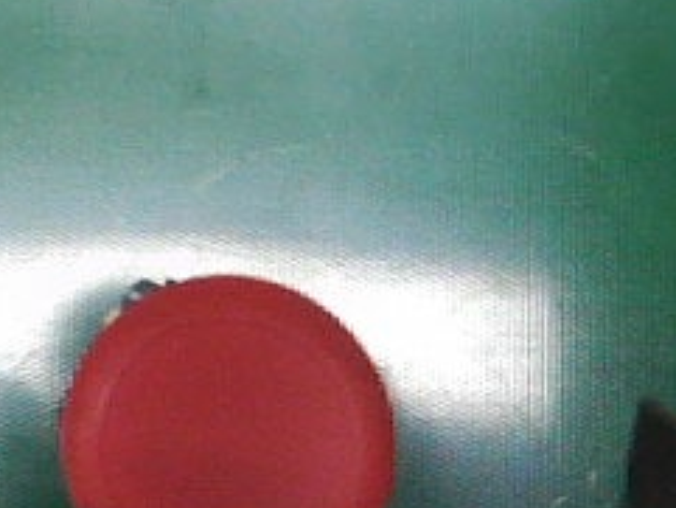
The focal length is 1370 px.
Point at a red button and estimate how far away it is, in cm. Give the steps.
Position in the image: (225, 428)
Opposite edges: (63, 443), (394, 443)
Apparent size = 394 - 63 = 331 px
Real size ≈ 3.9 cm
Distance = focal length * real size / apparent size = 1370 * 3.9 / 331 = 16.1 cm
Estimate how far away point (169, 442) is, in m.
0.159
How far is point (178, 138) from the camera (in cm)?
23.2
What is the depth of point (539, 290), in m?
0.228
